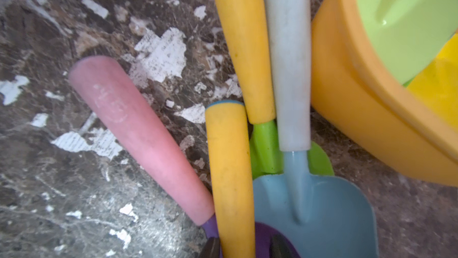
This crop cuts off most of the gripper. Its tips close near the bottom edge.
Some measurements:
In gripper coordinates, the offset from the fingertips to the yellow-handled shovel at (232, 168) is 6 mm left, 40 mm up and 12 mm forward.
